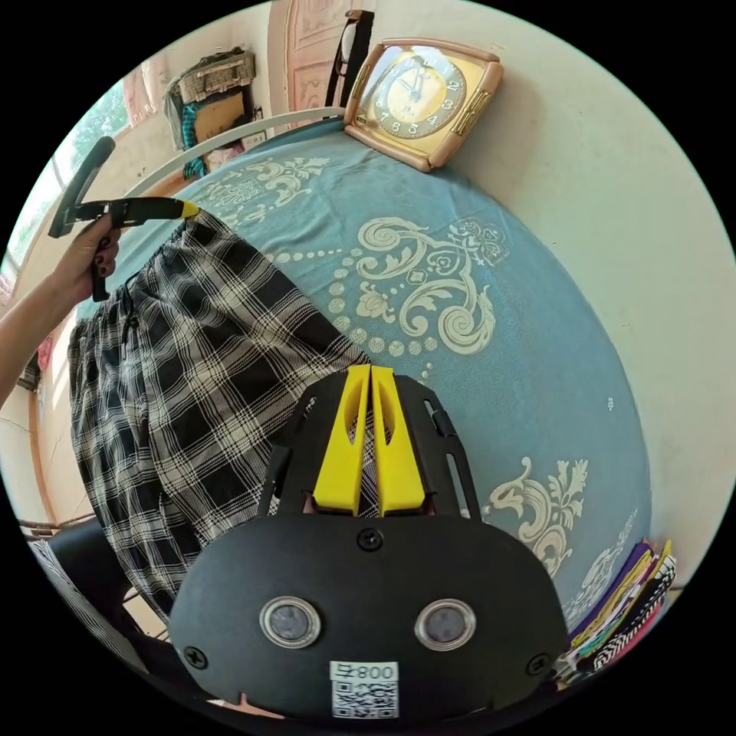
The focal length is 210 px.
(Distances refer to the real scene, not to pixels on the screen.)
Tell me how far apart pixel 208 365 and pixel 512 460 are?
31.2 cm

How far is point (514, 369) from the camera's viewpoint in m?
0.202

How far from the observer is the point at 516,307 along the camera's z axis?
0.223 meters

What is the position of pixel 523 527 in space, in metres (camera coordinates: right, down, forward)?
(0.168, 0.166, 0.159)

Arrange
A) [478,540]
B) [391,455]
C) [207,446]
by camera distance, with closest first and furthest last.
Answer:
[478,540] < [391,455] < [207,446]

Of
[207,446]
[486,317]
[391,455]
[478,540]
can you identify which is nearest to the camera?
[478,540]

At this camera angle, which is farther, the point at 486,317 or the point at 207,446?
the point at 486,317

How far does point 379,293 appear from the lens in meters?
0.213

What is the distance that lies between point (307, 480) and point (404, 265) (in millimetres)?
233

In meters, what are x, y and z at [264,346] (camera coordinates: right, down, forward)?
(-0.093, -0.024, 0.179)

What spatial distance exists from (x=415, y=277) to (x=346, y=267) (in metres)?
0.078

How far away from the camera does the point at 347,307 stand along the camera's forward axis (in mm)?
206

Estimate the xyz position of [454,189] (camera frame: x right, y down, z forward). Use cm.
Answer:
(15.3, -32.7, 28.1)

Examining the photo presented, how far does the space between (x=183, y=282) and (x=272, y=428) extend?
0.676 feet

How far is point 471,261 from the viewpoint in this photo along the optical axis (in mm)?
236

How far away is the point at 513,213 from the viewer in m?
0.281

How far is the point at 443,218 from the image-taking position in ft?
0.837

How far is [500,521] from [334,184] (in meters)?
0.497

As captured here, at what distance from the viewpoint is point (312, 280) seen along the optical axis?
0.212 meters

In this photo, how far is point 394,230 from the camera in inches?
9.43

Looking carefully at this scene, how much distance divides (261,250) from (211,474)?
0.252m

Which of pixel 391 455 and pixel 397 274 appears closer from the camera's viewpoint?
pixel 391 455
